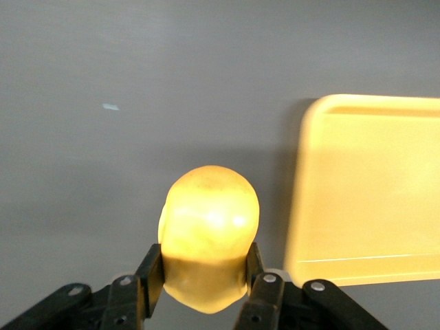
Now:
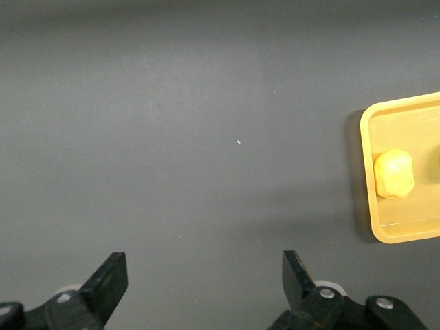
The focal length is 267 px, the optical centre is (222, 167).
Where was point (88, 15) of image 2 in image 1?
out of view
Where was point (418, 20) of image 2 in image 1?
out of view
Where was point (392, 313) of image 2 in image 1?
on the gripper
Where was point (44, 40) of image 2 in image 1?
out of view
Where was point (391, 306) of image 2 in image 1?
on the gripper
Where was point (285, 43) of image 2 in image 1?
out of view
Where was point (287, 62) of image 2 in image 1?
out of view
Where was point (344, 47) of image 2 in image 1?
out of view
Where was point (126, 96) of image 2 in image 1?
out of view
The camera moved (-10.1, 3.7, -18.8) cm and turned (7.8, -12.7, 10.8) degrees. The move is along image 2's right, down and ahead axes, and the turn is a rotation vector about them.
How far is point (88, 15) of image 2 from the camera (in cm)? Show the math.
Match in image 1: out of view, so can't triangulate
Depth ≈ 49.5 cm
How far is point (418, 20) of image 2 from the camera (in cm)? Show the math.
Match in image 1: out of view, so can't triangulate
Depth ≈ 47.5 cm
